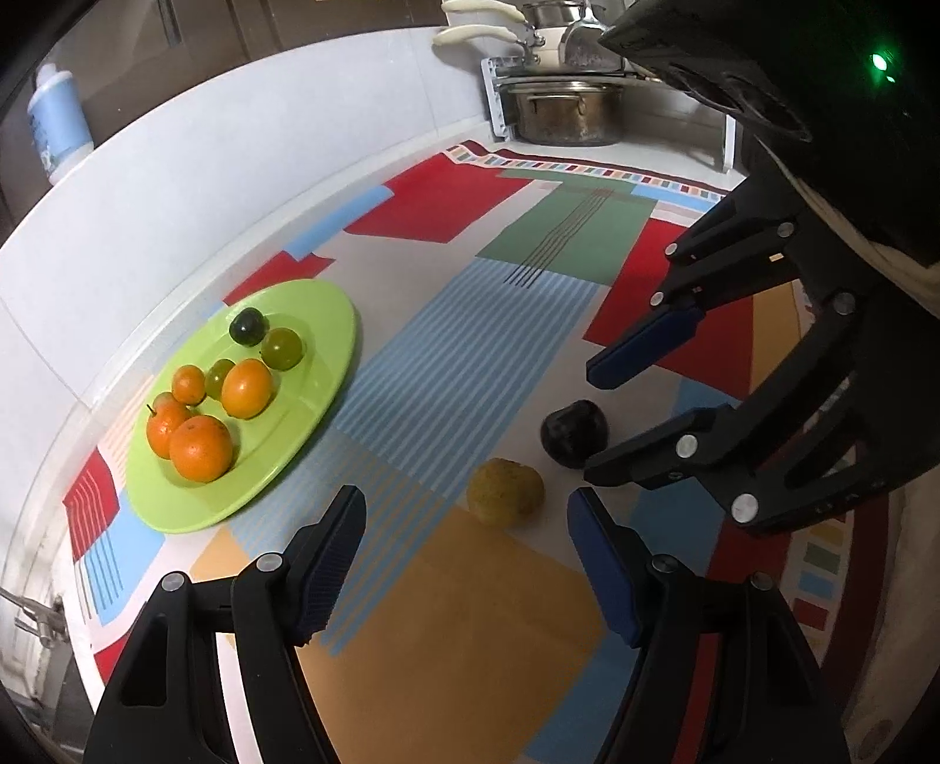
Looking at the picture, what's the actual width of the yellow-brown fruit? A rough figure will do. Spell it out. one inch
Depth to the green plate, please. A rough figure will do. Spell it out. nine inches
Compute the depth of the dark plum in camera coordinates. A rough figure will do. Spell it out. five inches
